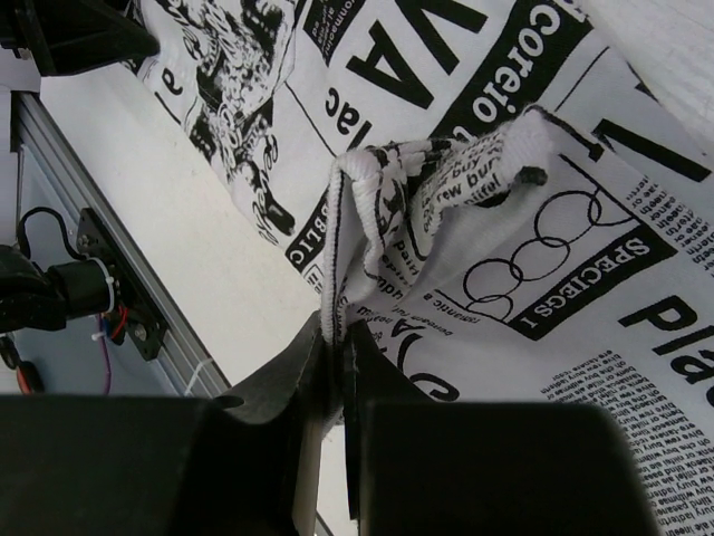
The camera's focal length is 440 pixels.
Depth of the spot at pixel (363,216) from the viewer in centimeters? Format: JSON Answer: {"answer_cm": 12.1}
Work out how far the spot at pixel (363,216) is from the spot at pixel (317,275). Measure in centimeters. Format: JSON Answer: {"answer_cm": 17.5}
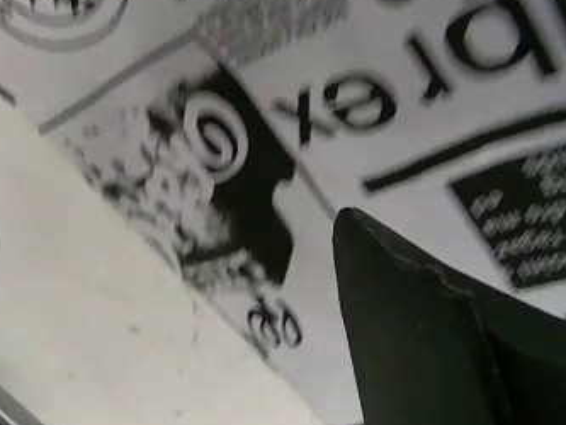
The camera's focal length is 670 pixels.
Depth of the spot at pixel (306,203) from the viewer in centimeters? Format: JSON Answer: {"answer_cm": 19.9}
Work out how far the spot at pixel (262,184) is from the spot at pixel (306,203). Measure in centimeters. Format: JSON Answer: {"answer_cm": 1.4}
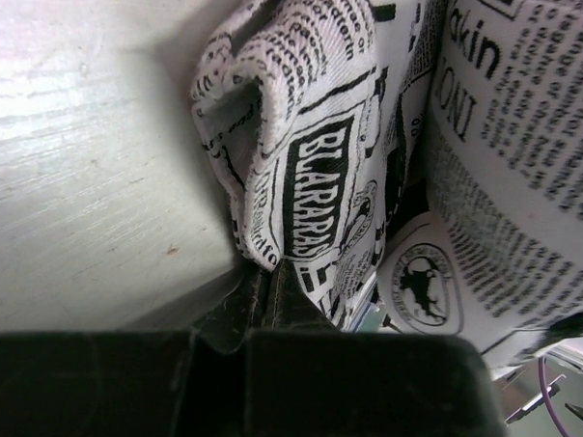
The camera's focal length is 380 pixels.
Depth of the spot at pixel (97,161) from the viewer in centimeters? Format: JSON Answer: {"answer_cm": 6.8}
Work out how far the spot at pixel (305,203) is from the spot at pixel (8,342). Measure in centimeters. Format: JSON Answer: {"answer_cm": 8.9}
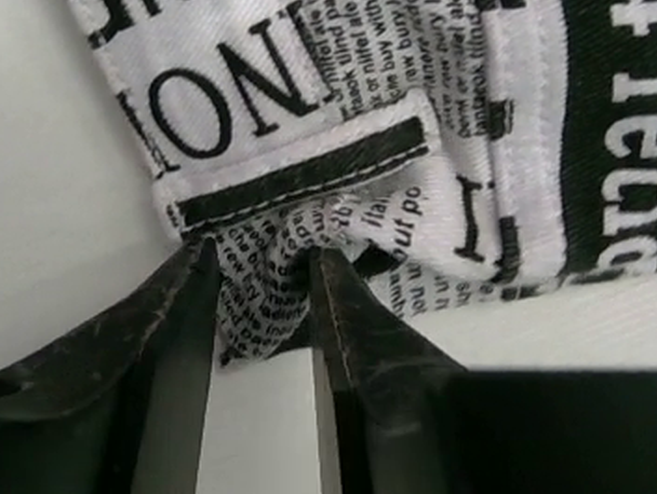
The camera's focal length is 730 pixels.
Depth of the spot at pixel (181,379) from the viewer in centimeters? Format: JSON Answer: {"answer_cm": 10.9}
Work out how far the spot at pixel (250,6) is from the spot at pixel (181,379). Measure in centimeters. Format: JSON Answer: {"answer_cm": 6.7}
